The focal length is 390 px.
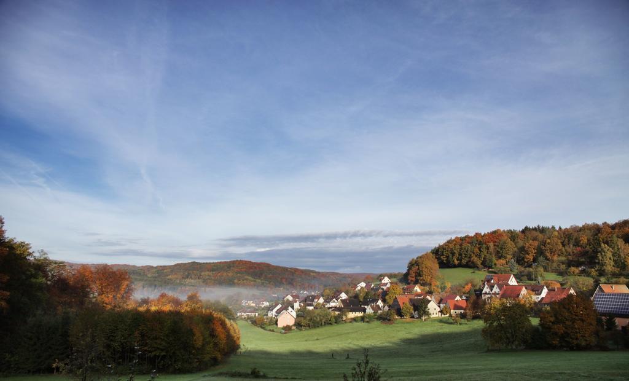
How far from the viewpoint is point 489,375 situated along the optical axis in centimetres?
2341

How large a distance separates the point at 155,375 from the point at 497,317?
45.5 meters

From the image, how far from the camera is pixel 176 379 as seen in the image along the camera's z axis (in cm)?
3312

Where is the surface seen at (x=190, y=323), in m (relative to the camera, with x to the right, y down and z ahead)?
(-13.05, 13.95, 41.38)

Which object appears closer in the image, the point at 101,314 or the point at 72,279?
the point at 101,314

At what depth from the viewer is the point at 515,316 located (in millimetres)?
44250

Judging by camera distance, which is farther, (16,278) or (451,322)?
(451,322)

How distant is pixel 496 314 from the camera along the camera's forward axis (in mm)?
45562

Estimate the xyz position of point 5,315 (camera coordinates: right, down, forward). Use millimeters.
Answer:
(-28616, 11589, 36562)

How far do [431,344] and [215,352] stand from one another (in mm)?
32304

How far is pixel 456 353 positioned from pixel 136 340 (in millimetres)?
35229

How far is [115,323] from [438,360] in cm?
3186

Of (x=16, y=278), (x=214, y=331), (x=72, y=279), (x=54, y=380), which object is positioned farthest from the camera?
(x=72, y=279)

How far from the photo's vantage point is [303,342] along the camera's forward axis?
7100 centimetres

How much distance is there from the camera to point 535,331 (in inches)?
1783

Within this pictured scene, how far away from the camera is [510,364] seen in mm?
29547

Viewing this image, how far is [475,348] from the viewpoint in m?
49.9

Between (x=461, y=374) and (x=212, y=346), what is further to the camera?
(x=212, y=346)

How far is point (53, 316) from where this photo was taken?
38906mm

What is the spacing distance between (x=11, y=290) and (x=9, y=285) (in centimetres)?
59

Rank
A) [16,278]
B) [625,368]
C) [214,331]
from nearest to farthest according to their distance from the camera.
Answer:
[625,368], [16,278], [214,331]

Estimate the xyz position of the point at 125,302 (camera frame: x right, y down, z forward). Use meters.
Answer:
(-34.66, 20.46, 72.38)

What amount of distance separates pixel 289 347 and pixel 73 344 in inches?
1404
